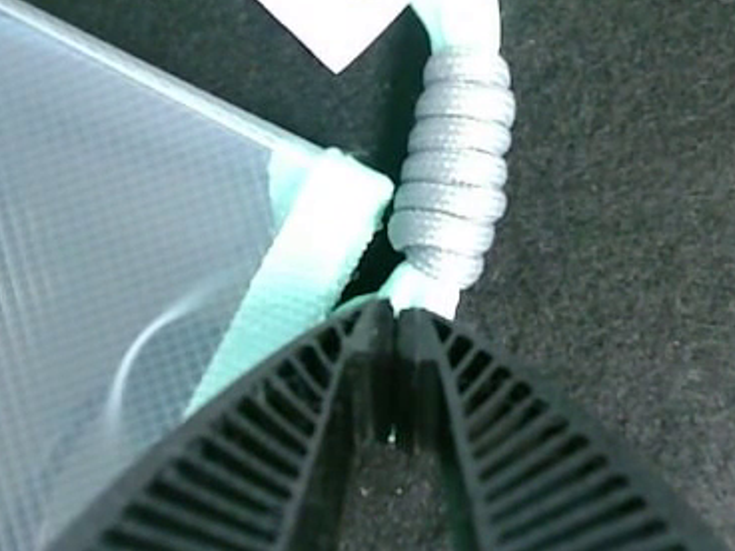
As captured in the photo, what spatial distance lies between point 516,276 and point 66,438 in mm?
77

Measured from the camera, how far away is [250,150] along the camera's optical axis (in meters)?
0.156

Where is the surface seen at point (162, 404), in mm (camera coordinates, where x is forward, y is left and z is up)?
(153, 33, -21)

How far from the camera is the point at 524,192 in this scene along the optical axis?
0.153 metres

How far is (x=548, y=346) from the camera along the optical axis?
151 millimetres

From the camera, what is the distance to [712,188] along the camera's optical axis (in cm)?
15.3

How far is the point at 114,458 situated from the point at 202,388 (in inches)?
0.71

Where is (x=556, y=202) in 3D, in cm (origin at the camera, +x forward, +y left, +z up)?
(15.3, -3.2, 1.2)

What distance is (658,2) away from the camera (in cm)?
15.5

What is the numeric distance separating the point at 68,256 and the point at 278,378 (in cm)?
5.8

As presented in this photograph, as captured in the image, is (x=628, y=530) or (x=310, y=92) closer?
(x=628, y=530)

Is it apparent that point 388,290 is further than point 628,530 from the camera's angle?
Yes

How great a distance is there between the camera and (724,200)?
15.3 centimetres

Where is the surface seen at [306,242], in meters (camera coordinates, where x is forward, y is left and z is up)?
(0.152, 0.010, 0.006)

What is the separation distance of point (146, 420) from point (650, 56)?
106 millimetres

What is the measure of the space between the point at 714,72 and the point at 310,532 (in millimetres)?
108

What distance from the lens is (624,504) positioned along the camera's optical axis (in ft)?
0.300

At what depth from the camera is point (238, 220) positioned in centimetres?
15.6

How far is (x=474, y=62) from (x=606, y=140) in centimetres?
2.7

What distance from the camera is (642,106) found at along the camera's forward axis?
154 millimetres

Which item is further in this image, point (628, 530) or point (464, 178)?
point (464, 178)
